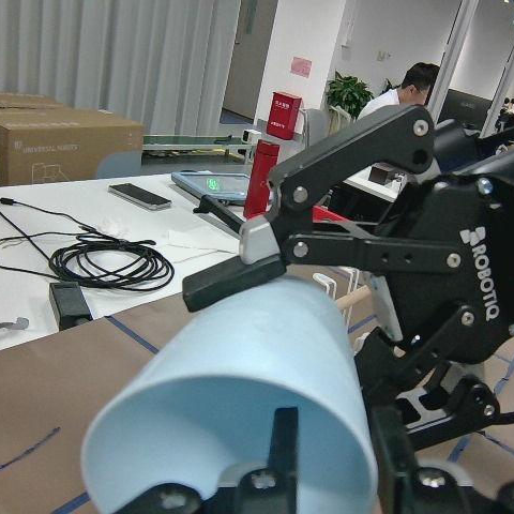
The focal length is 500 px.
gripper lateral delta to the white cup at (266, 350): left by 2.4 centimeters
